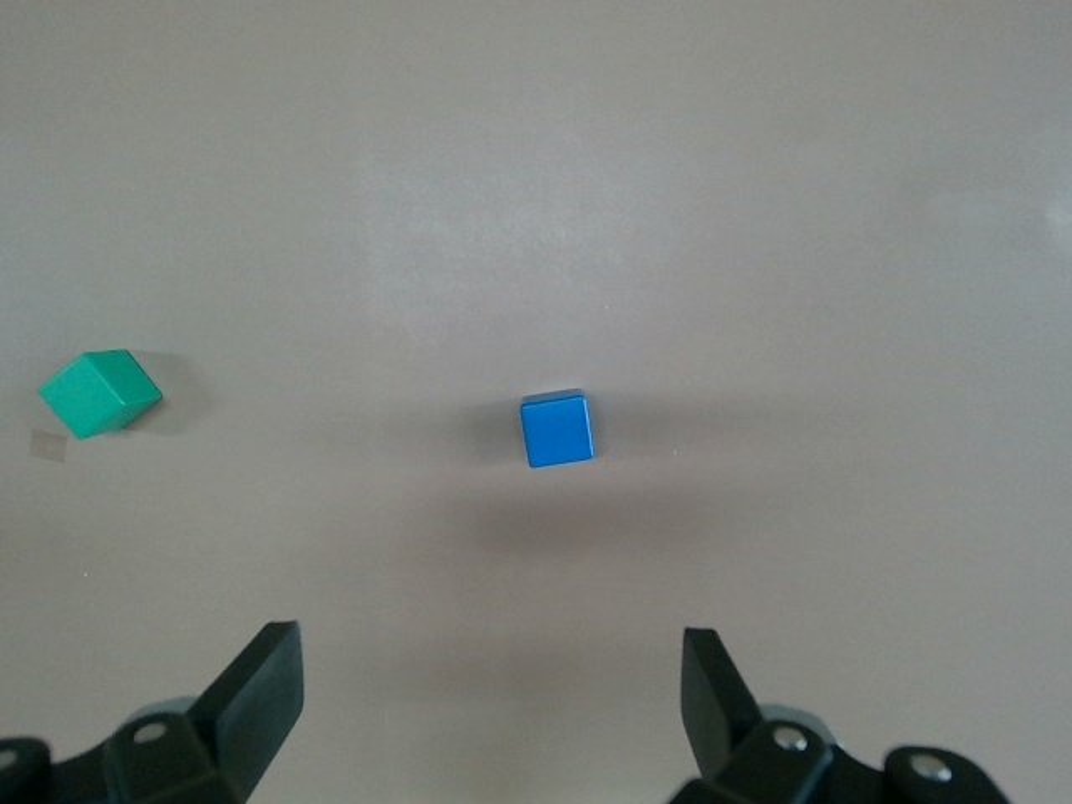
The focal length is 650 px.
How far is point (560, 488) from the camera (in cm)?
54.6
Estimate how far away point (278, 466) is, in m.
0.546
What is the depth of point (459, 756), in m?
0.585
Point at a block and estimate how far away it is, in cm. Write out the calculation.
Pixel: (103, 392)
Opposite edges: (74, 360), (125, 425)
Apparent size = sqrt((125 - 74)^2 + (425 - 360)^2) = 83 px
Real size ≈ 6.1 cm
Depth = focal length * real size / apparent size = 650 * 6.1 / 83 = 47.8 cm
